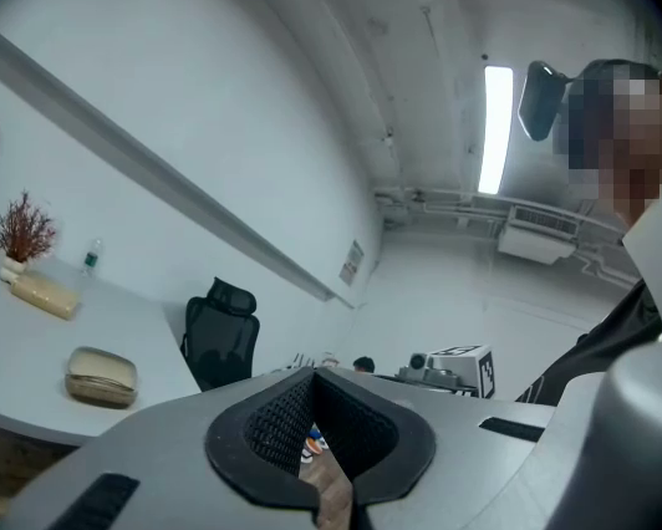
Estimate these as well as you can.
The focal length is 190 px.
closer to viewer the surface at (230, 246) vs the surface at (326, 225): the surface at (230, 246)
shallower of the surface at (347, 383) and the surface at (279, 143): the surface at (347, 383)
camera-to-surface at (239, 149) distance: 3 feet
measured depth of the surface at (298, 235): 5 feet
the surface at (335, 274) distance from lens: 7 feet
